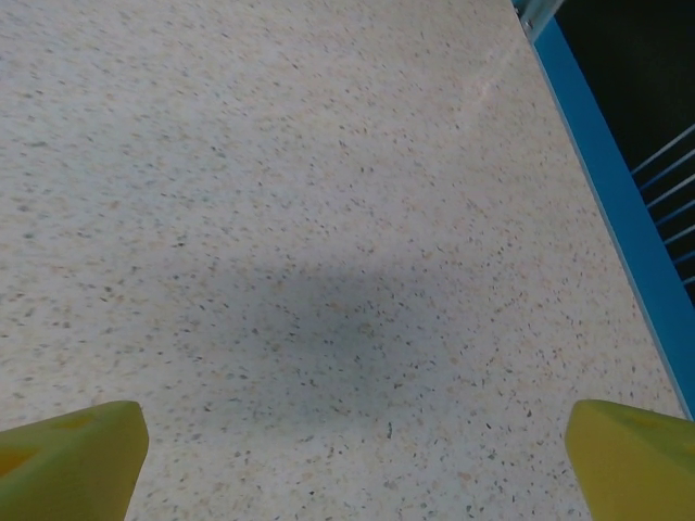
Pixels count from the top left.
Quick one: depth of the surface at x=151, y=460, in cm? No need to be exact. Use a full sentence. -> The camera is separated from the surface at x=151, y=460 by 19 cm.
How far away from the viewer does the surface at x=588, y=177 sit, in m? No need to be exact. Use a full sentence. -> The depth of the surface at x=588, y=177 is 0.36 m.
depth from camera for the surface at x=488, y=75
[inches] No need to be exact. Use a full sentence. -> In this image, the depth of the surface at x=488, y=75 is roughly 15 in.
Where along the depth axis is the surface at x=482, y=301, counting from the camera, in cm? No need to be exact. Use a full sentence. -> In this image, the depth of the surface at x=482, y=301 is roughly 27 cm.
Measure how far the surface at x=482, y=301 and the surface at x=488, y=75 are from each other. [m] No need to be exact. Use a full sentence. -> The distance of the surface at x=482, y=301 from the surface at x=488, y=75 is about 0.23 m.
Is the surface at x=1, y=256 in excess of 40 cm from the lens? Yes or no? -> no
